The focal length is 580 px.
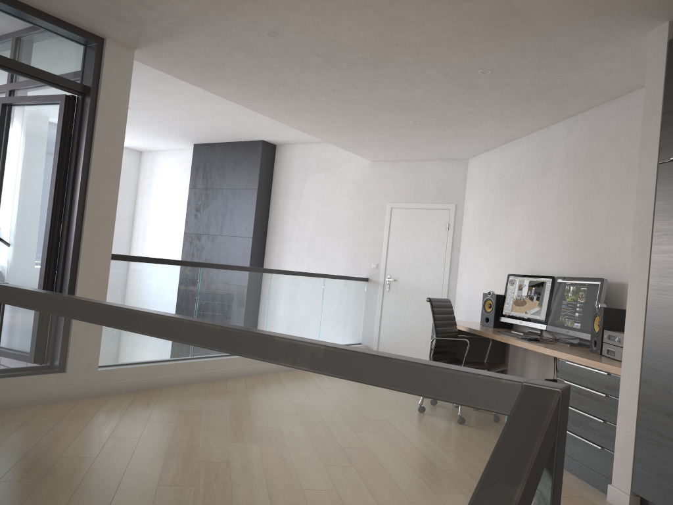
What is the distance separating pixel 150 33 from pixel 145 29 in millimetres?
53

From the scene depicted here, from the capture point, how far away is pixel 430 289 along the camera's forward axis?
7389mm

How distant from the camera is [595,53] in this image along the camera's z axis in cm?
376

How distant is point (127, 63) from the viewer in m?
4.52

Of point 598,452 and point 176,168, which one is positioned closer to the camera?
point 598,452

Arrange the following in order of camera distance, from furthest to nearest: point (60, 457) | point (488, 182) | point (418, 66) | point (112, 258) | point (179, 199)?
1. point (179, 199)
2. point (488, 182)
3. point (112, 258)
4. point (418, 66)
5. point (60, 457)

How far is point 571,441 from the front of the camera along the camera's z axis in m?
3.69

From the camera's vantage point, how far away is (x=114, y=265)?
4.64 metres

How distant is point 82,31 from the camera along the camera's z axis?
422cm

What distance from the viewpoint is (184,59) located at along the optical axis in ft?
15.3

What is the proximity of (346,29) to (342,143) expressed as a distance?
3.33 metres

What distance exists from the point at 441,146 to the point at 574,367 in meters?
3.61

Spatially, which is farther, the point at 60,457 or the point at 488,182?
the point at 488,182

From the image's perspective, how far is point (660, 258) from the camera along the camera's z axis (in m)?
3.11

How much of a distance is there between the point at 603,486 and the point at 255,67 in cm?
382

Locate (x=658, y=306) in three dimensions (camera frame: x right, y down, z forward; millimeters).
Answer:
(1705, 284, 3088)

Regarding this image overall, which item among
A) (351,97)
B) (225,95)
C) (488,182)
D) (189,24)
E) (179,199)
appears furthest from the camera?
(179,199)

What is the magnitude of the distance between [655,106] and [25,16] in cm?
403

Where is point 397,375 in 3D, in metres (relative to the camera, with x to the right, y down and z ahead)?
(0.10, 0.19, 0.91)

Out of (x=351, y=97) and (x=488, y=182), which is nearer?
(x=351, y=97)

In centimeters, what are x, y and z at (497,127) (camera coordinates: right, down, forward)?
(158, -122, 570)

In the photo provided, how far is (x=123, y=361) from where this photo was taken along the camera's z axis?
4.33 ft

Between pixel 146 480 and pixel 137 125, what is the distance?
819 cm
